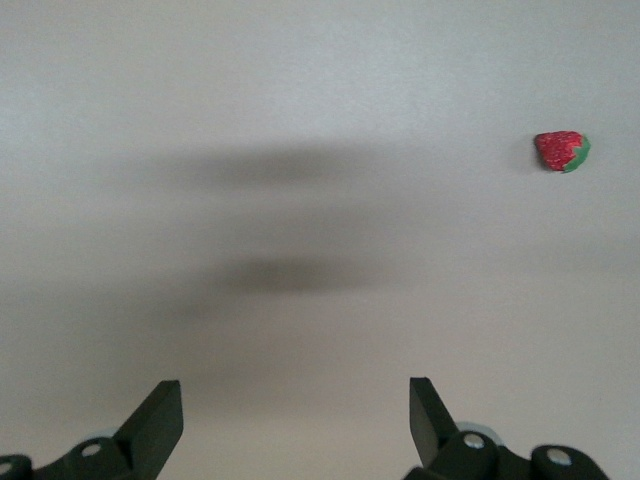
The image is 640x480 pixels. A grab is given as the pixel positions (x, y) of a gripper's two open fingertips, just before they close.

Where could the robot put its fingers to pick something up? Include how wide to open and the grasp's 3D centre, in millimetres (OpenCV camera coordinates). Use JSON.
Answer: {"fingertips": [[550, 182], [568, 117]], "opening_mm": 53, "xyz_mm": [195, -75, 316]}

